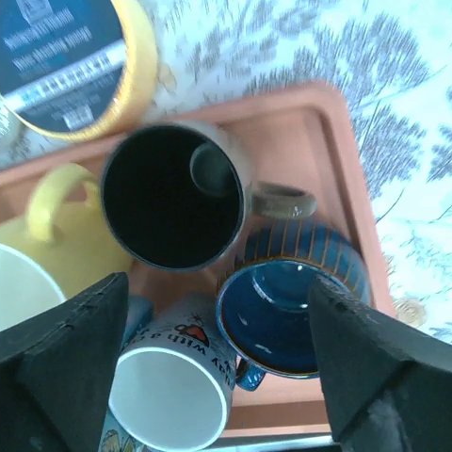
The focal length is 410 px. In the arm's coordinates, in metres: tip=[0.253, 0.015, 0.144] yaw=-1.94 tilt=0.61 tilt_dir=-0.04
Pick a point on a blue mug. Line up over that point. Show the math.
Blue mug: at (282, 311)
Where the gripper would land: (231, 253)
Error right in the image ~ 0.019 m
Error up in the image ~ -0.063 m
Image right, in the arm's axes = (cos(yaw), sin(yaw)) = (cos(-1.94), sin(-1.94)) = (-0.361, -0.933)
Image up, in the arm's axes = (-sin(yaw), cos(yaw)) = (0.933, -0.361)
Move = error right * image right + error up * image up = 0.019 * (-0.361, -0.933) + (-0.063) * (0.933, -0.361) = (-0.066, 0.005) m
New position = tip + move = (0.253, 0.015) + (-0.066, 0.005) = (0.187, 0.020) m
Length of the move = sqrt((-0.066)**2 + 0.005**2) = 0.066 m
Lined up already (within 0.02 m)? 0.066 >= 0.02, so no
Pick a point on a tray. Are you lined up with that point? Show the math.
Tray: at (329, 141)
Where the gripper would land: (231, 253)
Error right in the image ~ 0.041 m
Error up in the image ~ 0.042 m
Image right, in the arm's axes = (cos(yaw), sin(yaw)) = (cos(-1.94), sin(-1.94)) = (-0.361, -0.933)
Image up, in the arm's axes = (-sin(yaw), cos(yaw)) = (0.933, -0.361)
Move = error right * image right + error up * image up = 0.041 * (-0.361, -0.933) + 0.042 * (0.933, -0.361) = (0.024, -0.053) m
New position = tip + move = (0.253, 0.015) + (0.024, -0.053) = (0.277, -0.038) m
Length of the move = sqrt(0.024**2 + (-0.053)**2) = 0.058 m
Lined up (within 0.02 m)? 0.058 >= 0.02, so no
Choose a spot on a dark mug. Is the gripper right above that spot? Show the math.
Dark mug: at (169, 198)
Where the gripper would land: (231, 253)
Error right in the image ~ -0.047 m
Error up in the image ~ 0.011 m
Image right, in the arm's axes = (cos(yaw), sin(yaw)) = (cos(-1.94), sin(-1.94)) = (-0.361, -0.933)
Image up, in the arm's axes = (-sin(yaw), cos(yaw)) = (0.933, -0.361)
Move = error right * image right + error up * image up = -0.047 * (-0.361, -0.933) + 0.011 * (0.933, -0.361) = (0.027, 0.040) m
New position = tip + move = (0.253, 0.015) + (0.027, 0.040) = (0.280, 0.055) m
Length of the move = sqrt(0.027**2 + 0.040**2) = 0.048 m
Lined up (within 0.02 m)? 0.048 >= 0.02, so no
